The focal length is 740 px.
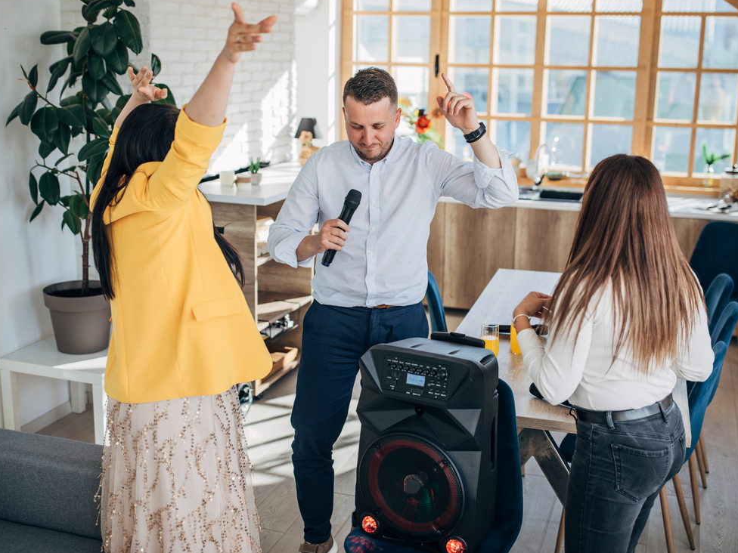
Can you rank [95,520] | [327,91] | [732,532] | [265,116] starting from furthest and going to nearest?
[327,91] > [265,116] > [732,532] > [95,520]

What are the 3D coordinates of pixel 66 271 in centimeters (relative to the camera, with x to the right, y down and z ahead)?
(-151, -2, 375)

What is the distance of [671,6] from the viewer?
17.2 ft

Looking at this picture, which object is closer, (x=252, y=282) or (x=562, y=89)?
(x=252, y=282)

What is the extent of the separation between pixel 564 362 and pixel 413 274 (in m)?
0.78

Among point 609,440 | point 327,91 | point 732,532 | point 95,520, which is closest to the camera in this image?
point 609,440

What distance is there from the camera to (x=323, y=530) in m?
2.54

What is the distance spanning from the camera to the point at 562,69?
556cm

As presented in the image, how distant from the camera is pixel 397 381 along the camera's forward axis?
1717mm

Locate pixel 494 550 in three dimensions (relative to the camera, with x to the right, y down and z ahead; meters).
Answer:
(0.32, 0.70, 1.89)

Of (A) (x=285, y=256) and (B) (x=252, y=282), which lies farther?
(B) (x=252, y=282)

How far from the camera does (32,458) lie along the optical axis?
2185mm

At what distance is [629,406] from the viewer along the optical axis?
1.77 metres

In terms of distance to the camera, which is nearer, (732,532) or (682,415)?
(682,415)

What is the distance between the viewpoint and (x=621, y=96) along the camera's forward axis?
18.0 ft

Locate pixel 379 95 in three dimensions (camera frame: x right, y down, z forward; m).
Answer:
(0.03, -0.53, 2.16)

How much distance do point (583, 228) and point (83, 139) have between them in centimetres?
277

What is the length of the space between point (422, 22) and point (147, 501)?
4764 millimetres

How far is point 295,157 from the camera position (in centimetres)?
544

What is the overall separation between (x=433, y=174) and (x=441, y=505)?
1094mm

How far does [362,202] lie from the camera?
2.37m

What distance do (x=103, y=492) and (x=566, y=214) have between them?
3.81 meters

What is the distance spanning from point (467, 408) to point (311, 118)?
387 cm
